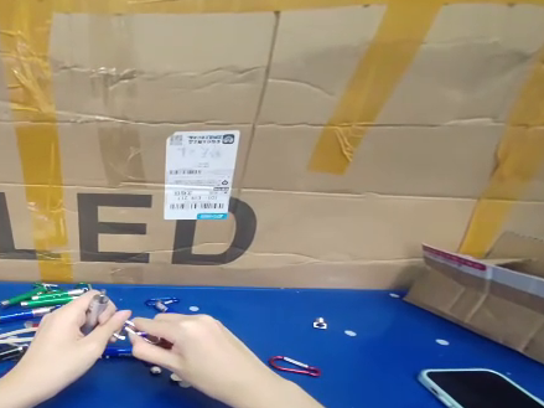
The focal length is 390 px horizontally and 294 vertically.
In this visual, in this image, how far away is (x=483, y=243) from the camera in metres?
0.614

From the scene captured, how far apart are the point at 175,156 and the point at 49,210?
171 millimetres

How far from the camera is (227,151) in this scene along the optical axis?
0.457 meters

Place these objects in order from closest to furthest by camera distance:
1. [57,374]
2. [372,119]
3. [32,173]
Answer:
[57,374] → [32,173] → [372,119]

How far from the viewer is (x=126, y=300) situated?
0.450 m

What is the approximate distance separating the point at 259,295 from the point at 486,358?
0.235 m

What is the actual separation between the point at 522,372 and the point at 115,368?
395mm

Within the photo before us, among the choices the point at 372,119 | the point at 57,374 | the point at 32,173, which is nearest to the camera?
the point at 57,374

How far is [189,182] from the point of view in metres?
0.463

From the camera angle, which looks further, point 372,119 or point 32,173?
point 372,119

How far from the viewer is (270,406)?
238 millimetres

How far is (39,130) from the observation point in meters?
0.390

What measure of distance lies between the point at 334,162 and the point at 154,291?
28.7cm

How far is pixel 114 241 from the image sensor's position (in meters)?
0.468

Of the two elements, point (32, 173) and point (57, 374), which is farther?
point (32, 173)

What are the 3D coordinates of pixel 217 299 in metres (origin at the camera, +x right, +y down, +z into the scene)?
(-0.061, 0.155, 0.491)

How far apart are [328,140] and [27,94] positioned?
0.314 m

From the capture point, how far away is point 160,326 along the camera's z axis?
270mm

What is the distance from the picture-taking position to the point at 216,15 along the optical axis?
40.6 cm

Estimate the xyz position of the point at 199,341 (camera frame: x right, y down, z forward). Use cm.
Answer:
(-4.4, 12.3, 25.7)

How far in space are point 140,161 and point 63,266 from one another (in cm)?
20.5

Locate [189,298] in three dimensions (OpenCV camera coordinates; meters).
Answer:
(-0.094, 0.153, 0.479)
